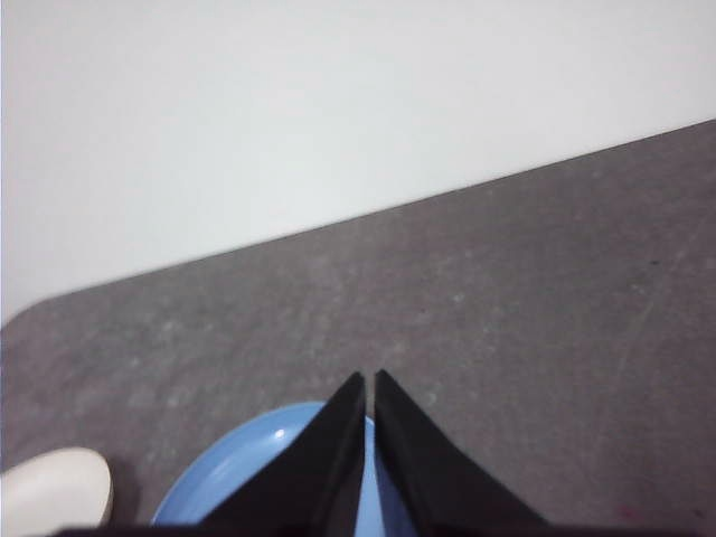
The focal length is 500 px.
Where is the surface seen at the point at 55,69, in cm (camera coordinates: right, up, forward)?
(-44.6, 28.3, 72.4)

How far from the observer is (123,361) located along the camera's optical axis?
2.183 ft

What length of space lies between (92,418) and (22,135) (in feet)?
1.581

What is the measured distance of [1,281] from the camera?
0.950 metres

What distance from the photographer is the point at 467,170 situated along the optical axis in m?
0.752

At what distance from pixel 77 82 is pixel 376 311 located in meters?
0.557

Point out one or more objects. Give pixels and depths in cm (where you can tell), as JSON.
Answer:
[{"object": "white plate", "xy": [50, 484], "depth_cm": 48.3}, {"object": "blue plate", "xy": [252, 463]}]

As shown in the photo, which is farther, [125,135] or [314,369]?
[125,135]

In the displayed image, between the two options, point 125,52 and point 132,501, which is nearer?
point 132,501

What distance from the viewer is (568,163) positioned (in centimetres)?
71.4

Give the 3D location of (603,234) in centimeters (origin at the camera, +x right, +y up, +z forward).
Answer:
(25.6, 3.5, 54.7)

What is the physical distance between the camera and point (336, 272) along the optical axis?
677 millimetres

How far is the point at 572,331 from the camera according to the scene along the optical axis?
0.443 meters

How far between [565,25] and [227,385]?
59.4cm

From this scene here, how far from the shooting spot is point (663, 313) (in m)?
0.426

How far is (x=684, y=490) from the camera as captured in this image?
30.3 centimetres

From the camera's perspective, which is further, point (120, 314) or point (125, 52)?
point (120, 314)

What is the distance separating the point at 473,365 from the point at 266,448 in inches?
7.63
